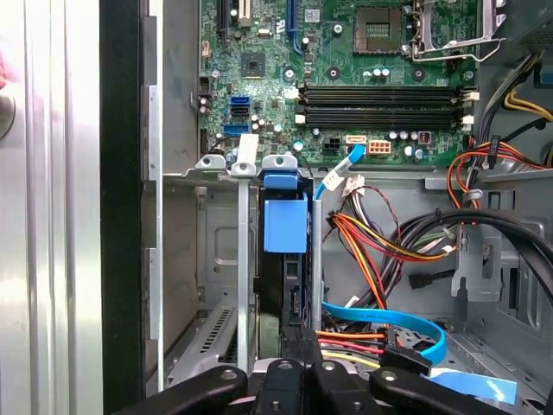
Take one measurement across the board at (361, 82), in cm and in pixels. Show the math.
Physical size ≈ 23.3 cm
Endpoints: (209, 81), (474, 83)
Size in pixels = √((474 − 209)² + (83 − 81)²) = 265 px
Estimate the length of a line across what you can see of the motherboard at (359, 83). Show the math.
Physical size ≈ 24.1 cm
Endpoints: (200, 83), (474, 83)
Size in pixels = 474 − 200 = 274 px
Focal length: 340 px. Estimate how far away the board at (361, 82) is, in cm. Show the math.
Distance = focal length × physical size ÷ size in pixels = 340 × 23.3 ÷ 265 = 29.9 cm
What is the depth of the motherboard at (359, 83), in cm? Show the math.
Distance = focal length × physical size ÷ size in pixels = 340 × 24.1 ÷ 274 = 29.9 cm
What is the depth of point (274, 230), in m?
0.17
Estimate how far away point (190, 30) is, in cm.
28.4
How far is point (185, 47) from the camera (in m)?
0.27
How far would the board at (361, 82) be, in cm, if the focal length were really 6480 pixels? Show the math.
Distance = focal length × physical size ÷ size in pixels = 6480 × 23.3 ÷ 265 = 569.8 cm
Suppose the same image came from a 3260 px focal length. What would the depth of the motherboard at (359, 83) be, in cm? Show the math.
Distance = focal length × physical size ÷ size in pixels = 3260 × 24.1 ÷ 274 = 286.7 cm
